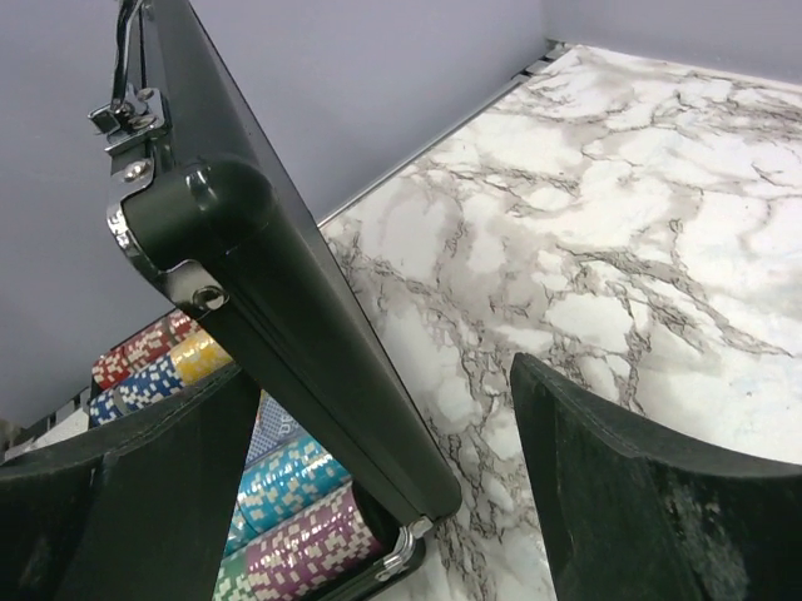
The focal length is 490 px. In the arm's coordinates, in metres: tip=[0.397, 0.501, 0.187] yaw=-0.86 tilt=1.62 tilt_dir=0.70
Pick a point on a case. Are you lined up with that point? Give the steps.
Case: pixel (209, 218)
Going straight down, the gripper lands at: (384, 368)
Offset right in the image ≈ -0.008 m
Offset up in the image ≈ -0.010 m (measured parallel to the ground, though from here the point appears above the landing spot)
Image right, in the arm's axes = (cos(yaw), sin(yaw)) = (cos(-0.86), sin(-0.86)) = (0.652, -0.758)
Image up, in the arm's axes = (-sin(yaw), cos(yaw)) = (0.758, 0.652)
Move = offset right × image right + offset up × image up = -0.008 × (0.652, -0.758) + (-0.010) × (0.758, 0.652) = (-0.013, 0.000) m
Target = tip + move = (0.397, 0.501) + (-0.013, 0.000) = (0.384, 0.501) m
Distance to move = √((-0.013)² + 0.000²) = 0.013 m
Lined up (within 0.02 m)? 0.013 < 0.02, so yes
